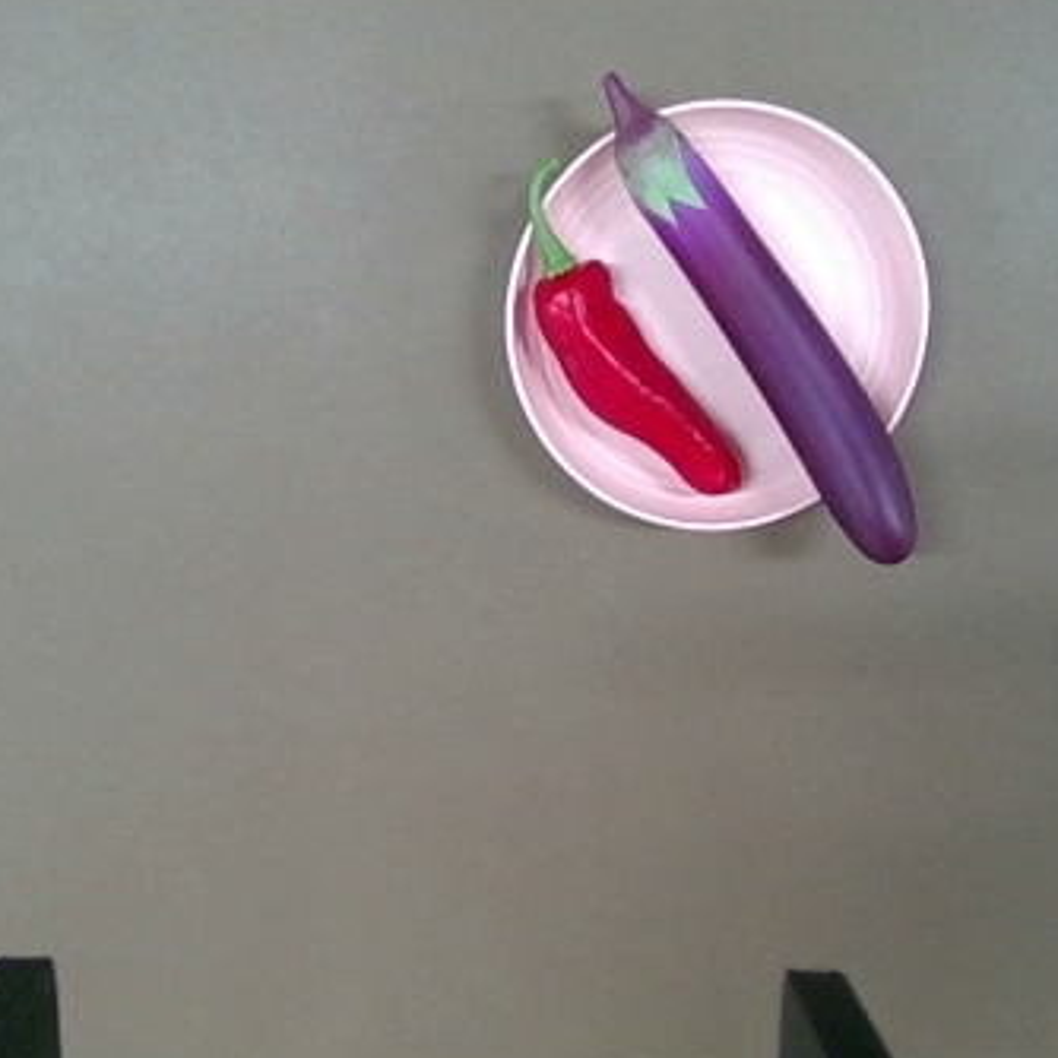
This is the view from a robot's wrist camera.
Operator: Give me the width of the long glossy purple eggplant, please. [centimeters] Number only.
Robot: 3.5
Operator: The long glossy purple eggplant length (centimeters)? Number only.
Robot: 25.1
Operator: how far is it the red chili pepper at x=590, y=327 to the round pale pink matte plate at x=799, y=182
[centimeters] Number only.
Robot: 12.5
